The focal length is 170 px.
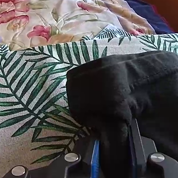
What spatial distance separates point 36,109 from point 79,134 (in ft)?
0.14

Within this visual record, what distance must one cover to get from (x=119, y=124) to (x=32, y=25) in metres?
0.62

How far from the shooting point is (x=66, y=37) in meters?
0.60

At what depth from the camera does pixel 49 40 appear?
0.58m

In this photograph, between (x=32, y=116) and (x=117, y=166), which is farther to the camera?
(x=32, y=116)

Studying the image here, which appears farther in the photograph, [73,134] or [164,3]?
[164,3]

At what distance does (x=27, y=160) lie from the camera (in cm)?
12.0

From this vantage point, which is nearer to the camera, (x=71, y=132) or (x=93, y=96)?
(x=93, y=96)

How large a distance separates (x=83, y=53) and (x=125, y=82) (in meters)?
0.10

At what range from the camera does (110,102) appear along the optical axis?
0.11 metres

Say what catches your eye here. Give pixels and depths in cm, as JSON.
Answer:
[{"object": "black garment", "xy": [176, 101], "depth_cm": 13.2}]

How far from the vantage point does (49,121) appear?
0.473 ft

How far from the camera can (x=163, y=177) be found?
60mm

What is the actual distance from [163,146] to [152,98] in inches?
1.63

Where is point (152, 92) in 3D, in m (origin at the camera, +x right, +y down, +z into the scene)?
(0.052, 0.003, 0.135)

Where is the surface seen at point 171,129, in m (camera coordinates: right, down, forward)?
(0.068, 0.035, 0.128)

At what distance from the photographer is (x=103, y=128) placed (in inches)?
4.36

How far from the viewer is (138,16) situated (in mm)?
759
